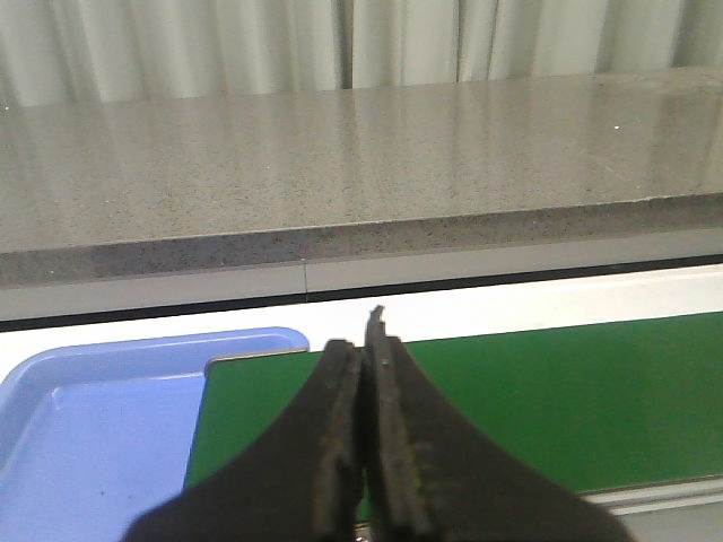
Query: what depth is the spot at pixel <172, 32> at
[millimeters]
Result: 1063 millimeters
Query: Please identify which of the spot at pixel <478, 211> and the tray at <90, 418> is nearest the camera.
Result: The tray at <90, 418>
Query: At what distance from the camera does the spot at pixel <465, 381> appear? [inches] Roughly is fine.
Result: 16 inches
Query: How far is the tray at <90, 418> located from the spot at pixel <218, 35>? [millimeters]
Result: 850 millimeters
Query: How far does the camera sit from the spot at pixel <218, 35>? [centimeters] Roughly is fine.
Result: 111 centimeters
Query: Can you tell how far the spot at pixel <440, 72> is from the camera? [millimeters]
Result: 1162 millimeters
